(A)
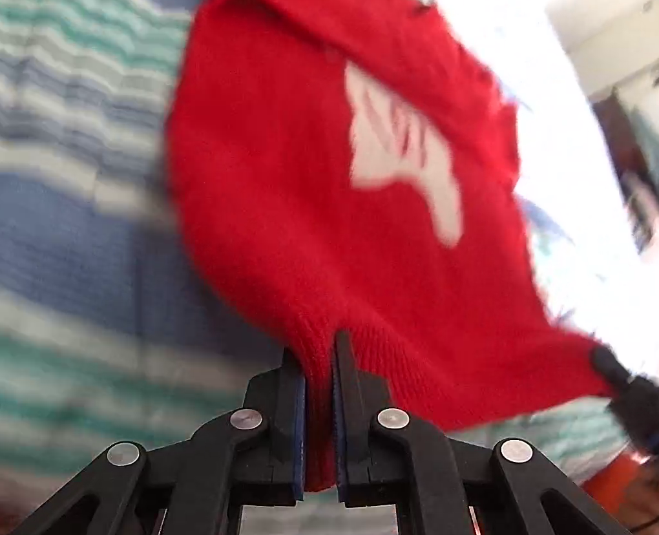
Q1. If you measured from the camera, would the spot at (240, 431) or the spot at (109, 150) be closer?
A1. The spot at (240, 431).

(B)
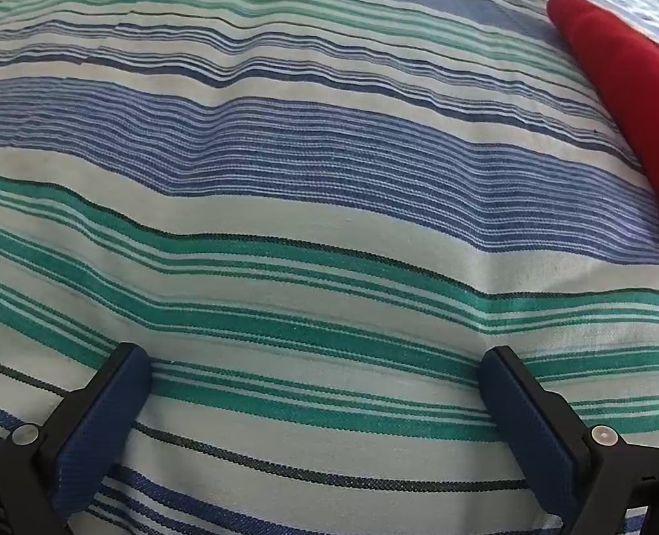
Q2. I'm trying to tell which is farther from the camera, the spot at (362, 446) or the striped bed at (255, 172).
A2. The striped bed at (255, 172).

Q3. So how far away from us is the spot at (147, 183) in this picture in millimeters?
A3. 116 millimetres.

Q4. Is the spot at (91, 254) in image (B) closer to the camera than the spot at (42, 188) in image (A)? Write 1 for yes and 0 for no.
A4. 1

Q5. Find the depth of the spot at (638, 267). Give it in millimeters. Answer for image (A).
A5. 903 millimetres.

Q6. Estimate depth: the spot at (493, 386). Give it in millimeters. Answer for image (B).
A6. 87 millimetres.

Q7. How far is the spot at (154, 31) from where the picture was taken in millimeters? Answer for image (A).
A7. 203 millimetres.

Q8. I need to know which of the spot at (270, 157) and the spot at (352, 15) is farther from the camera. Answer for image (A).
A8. The spot at (352, 15).

